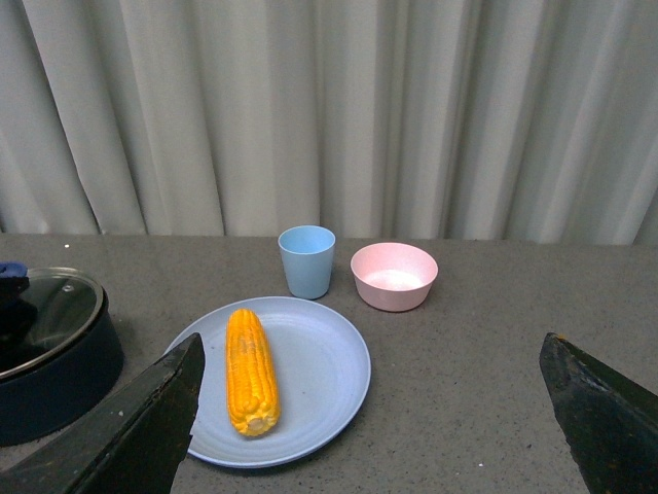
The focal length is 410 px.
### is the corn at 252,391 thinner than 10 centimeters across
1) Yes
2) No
1

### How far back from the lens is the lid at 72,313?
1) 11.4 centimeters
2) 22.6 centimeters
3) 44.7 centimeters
3

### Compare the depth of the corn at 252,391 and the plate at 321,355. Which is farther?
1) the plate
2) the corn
1

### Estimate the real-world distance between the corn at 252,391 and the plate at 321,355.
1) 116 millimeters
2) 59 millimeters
1

